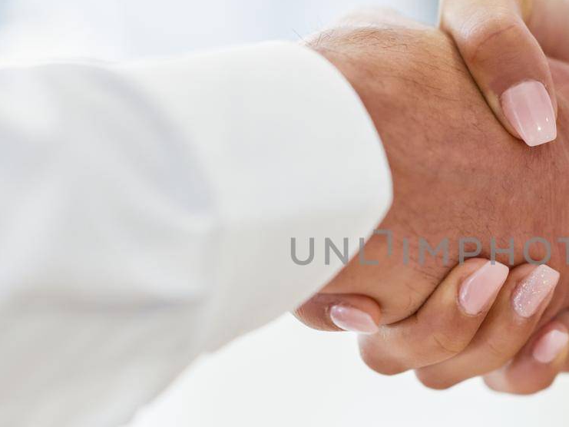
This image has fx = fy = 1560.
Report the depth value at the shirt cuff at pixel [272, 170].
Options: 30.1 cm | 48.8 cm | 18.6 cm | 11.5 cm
48.8 cm
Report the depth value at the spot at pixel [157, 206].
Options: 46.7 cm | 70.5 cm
46.7 cm
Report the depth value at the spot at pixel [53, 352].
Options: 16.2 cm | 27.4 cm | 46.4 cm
46.4 cm
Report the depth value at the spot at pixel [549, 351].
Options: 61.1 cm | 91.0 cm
61.1 cm
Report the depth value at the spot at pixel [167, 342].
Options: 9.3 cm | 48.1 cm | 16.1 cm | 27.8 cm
48.1 cm
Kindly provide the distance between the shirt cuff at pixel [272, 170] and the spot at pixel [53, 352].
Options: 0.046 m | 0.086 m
0.086 m
